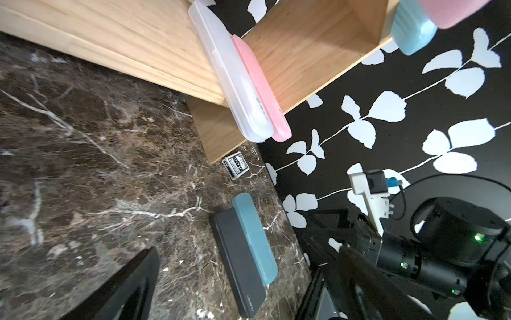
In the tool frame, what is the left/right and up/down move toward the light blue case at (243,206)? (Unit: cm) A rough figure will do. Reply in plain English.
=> The sideways and vertical offset from the gripper's axis to the light blue case at (243,206) is 2 cm to the left and 25 cm down.
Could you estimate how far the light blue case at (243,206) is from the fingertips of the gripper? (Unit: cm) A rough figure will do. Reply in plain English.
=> The straight-line distance between the gripper tips and the light blue case at (243,206) is 41 cm.
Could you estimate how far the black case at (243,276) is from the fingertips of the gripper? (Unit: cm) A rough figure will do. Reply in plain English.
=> The straight-line distance between the gripper tips and the black case at (243,276) is 33 cm.
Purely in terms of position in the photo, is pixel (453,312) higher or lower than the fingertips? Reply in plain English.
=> Pixel (453,312) is lower in the photo.
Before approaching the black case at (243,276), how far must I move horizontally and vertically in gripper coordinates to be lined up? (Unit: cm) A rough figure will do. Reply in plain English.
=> Aligning the claw with the black case at (243,276) in the gripper's own frame takes 1 cm to the left and 29 cm down.
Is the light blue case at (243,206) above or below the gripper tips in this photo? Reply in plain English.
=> The light blue case at (243,206) appears above the gripper tips in the photo.
